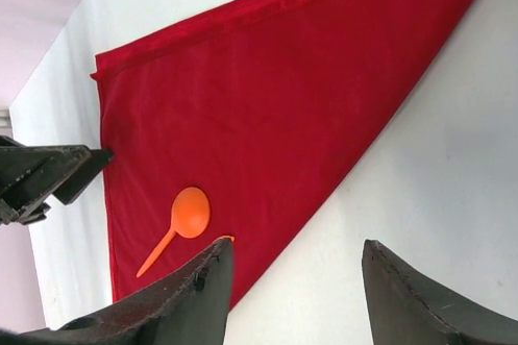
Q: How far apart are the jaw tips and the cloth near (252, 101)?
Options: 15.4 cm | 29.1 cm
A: 15.4 cm
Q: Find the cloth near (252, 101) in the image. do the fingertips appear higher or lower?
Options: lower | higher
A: lower
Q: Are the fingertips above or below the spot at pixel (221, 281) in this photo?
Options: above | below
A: above
